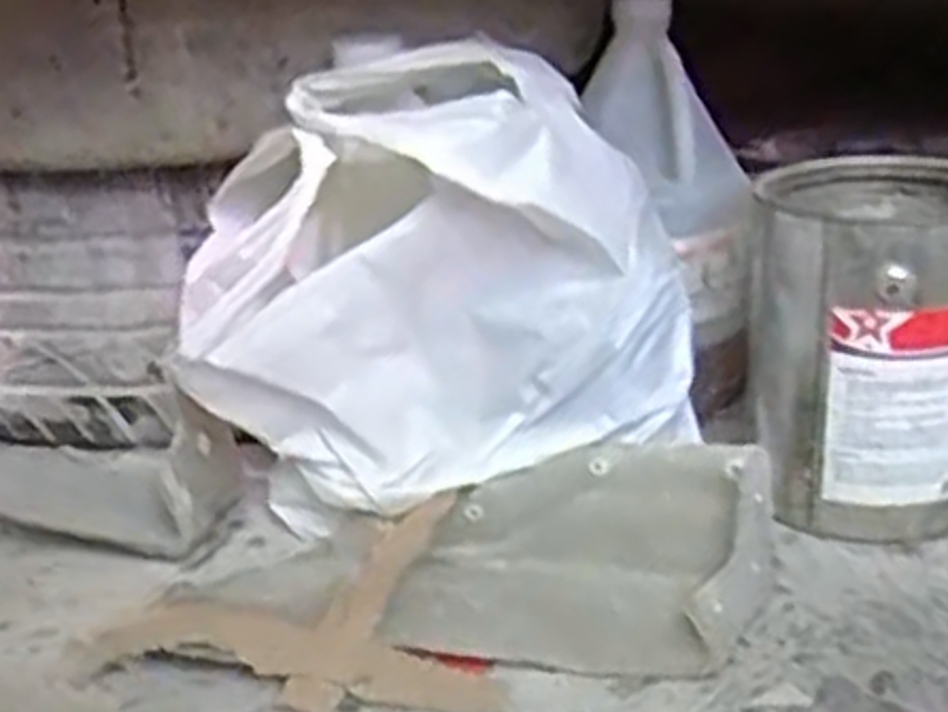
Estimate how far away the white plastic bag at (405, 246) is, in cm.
76.9
